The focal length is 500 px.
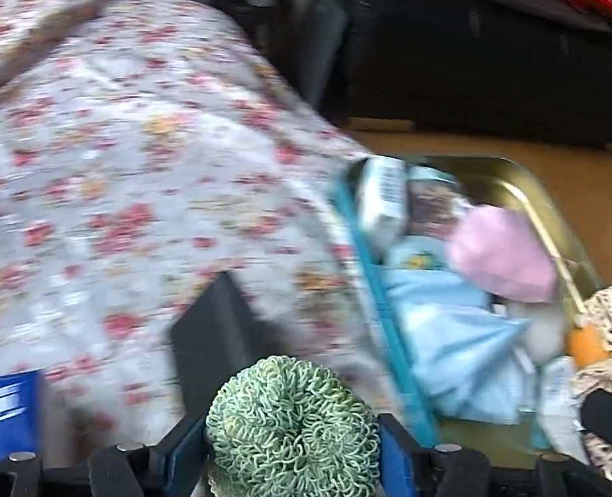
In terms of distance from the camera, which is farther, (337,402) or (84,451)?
(84,451)

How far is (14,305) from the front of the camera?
31.2 cm

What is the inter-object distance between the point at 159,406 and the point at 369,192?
0.217 m

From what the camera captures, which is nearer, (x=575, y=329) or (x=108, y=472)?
(x=108, y=472)

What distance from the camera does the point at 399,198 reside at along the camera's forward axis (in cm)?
36.6

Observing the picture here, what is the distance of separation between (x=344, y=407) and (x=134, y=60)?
1.726 ft

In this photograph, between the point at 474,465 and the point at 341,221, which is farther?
the point at 341,221

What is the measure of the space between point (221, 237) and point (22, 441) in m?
0.210

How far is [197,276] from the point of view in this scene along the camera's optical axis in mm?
341

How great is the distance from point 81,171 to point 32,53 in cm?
25.8

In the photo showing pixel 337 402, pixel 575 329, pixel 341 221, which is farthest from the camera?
pixel 341 221

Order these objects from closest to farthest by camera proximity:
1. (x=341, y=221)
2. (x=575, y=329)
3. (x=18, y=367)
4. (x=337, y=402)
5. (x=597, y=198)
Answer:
(x=337, y=402)
(x=18, y=367)
(x=575, y=329)
(x=341, y=221)
(x=597, y=198)

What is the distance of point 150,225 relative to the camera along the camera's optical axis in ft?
1.212

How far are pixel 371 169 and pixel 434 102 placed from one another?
734 millimetres

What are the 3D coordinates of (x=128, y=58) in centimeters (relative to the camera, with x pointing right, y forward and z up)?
(-20.5, 52.9, 23.0)

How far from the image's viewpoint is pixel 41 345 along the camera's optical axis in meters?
0.294

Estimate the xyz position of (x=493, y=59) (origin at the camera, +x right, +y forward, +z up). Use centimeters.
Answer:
(39.1, 93.9, 40.6)

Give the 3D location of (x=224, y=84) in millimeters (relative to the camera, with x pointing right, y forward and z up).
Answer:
(-84, 498, 175)

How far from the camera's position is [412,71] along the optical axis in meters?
0.960

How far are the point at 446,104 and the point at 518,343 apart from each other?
33.21 inches

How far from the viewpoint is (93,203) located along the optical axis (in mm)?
380

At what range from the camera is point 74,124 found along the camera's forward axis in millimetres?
447

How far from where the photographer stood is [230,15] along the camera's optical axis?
1000 mm
